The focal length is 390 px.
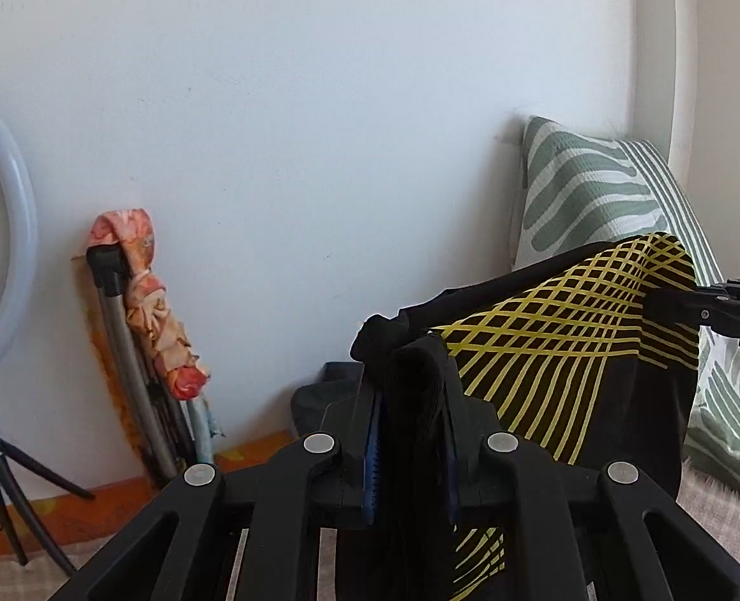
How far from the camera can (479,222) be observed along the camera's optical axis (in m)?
0.584

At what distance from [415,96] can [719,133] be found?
3.791ft

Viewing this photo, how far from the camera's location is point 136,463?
39.8 centimetres

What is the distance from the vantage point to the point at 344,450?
3.17 inches

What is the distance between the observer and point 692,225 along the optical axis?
0.679 metres

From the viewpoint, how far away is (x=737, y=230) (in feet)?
2.840

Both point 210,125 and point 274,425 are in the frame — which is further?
point 274,425

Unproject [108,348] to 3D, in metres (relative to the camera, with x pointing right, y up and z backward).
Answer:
(-0.258, -0.052, -0.322)

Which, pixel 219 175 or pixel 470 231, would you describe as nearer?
pixel 219 175

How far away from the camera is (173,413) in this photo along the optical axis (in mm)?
358

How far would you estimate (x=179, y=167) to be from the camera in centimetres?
32.6

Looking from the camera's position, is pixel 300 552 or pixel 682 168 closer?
pixel 300 552

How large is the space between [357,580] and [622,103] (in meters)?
1.042

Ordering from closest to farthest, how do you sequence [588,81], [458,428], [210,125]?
[458,428] → [210,125] → [588,81]

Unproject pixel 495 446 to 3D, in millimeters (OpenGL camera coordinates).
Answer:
(26, -31, -75)

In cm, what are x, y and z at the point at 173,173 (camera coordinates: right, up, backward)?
(-18.9, 11.5, -32.5)

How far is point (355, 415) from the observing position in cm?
8.9

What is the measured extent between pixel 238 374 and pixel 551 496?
435 mm

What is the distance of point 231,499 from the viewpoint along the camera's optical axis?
6.9cm

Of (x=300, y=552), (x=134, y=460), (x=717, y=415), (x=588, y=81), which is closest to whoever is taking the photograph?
(x=300, y=552)

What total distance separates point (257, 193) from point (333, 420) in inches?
13.38

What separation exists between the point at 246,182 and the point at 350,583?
1.183 ft

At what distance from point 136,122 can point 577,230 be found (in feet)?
1.865
